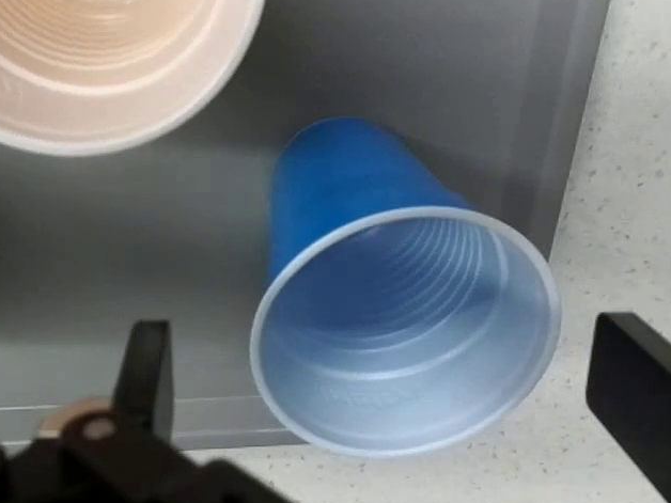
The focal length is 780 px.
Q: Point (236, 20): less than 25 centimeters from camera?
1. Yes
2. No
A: 1
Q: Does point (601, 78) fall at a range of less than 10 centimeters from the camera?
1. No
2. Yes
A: 1
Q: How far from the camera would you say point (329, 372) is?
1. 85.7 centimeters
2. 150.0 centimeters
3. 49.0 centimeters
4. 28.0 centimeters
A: 4
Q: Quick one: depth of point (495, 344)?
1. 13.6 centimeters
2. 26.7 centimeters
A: 2
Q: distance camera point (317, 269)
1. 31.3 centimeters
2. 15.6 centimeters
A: 1
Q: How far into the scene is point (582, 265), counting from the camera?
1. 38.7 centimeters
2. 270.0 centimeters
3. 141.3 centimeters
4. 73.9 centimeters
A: 1
